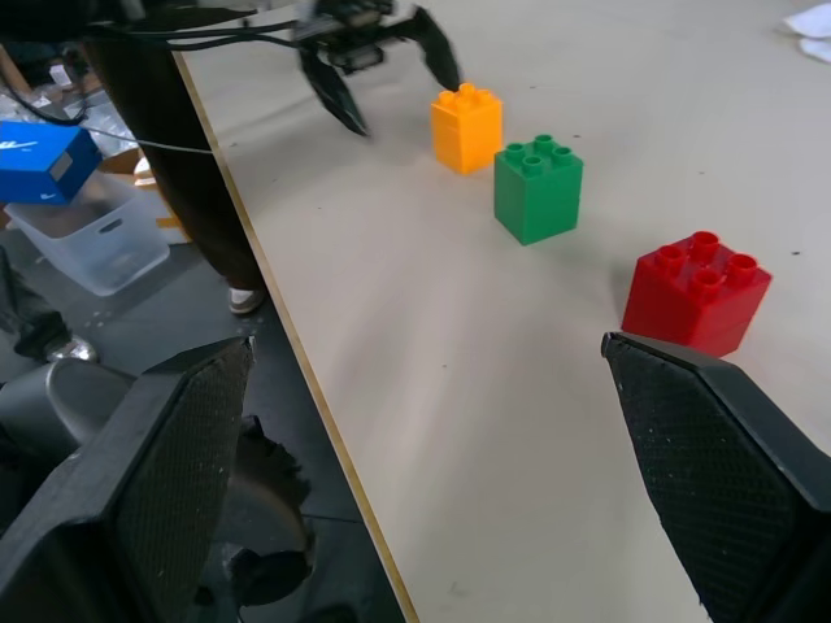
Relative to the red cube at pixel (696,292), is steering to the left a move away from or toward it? away from
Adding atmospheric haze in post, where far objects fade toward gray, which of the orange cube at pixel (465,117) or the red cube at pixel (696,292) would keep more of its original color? the red cube
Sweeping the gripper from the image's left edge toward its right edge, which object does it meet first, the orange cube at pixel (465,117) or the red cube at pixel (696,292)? the orange cube
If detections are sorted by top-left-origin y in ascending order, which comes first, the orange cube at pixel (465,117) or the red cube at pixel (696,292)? the orange cube
